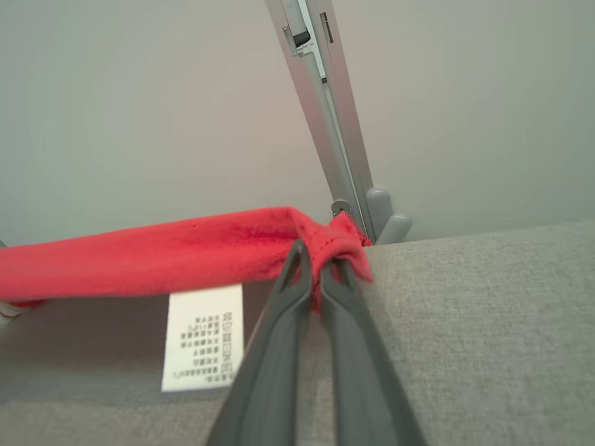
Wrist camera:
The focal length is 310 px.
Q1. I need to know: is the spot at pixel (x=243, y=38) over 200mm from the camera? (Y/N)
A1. Y

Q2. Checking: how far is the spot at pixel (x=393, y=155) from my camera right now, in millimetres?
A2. 402mm

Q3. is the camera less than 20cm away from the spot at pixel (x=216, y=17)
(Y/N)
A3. N

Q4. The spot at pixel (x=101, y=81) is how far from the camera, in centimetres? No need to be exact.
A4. 42cm

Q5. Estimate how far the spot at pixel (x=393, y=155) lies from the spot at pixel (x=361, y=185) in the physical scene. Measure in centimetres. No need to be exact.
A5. 7cm

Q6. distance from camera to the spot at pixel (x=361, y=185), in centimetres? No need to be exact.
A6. 45cm

